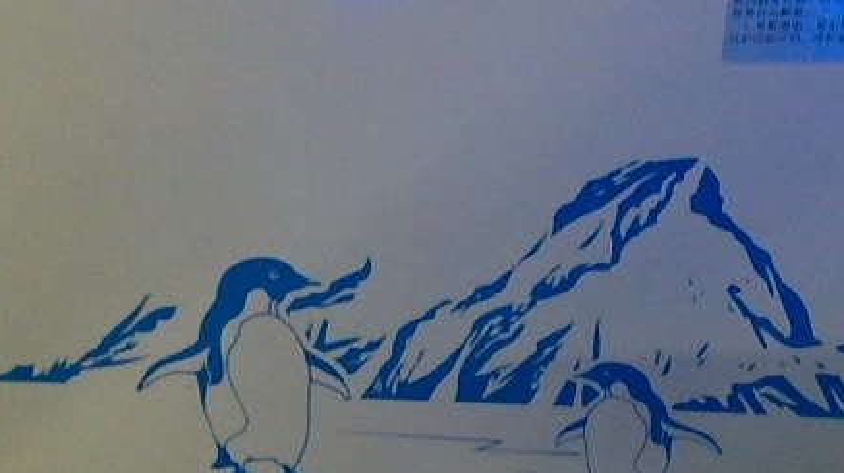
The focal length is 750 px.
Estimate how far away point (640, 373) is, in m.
0.349
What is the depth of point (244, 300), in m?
0.357
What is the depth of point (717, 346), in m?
0.344
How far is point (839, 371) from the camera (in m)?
0.340
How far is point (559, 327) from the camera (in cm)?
34.0
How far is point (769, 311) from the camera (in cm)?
33.3
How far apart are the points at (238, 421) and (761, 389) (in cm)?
25.3
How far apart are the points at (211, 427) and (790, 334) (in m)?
0.288
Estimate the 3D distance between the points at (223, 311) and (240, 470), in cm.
10.4
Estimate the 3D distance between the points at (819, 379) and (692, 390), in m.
0.058
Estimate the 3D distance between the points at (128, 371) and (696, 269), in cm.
27.1
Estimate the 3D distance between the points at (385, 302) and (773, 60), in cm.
19.1
